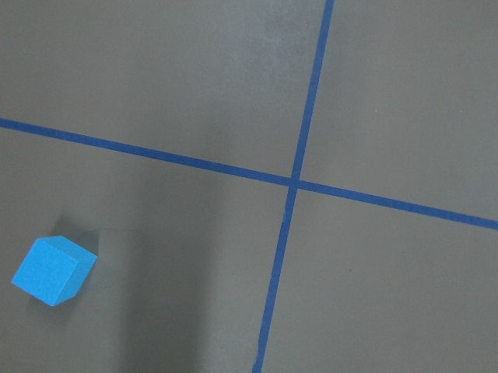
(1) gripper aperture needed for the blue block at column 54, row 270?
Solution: ~6.1 cm
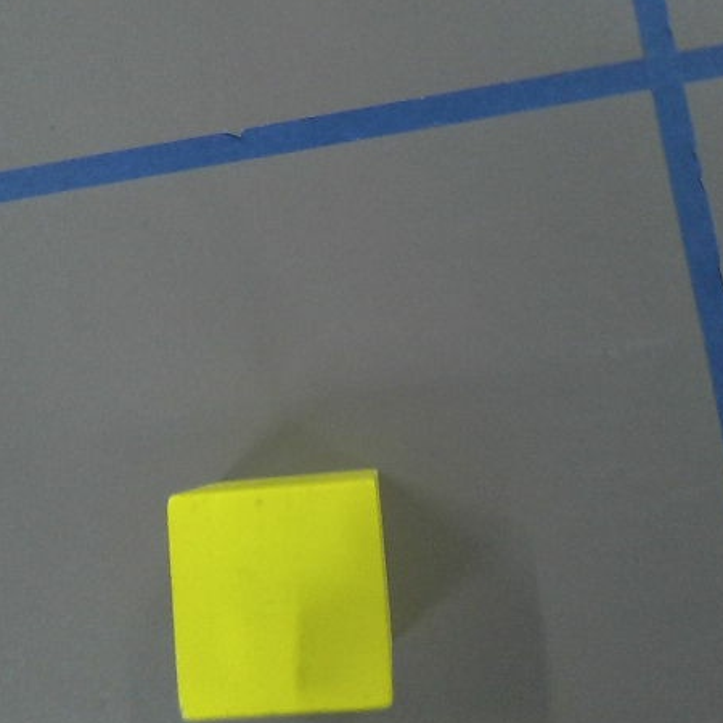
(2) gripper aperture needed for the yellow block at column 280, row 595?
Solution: ~5.0 cm
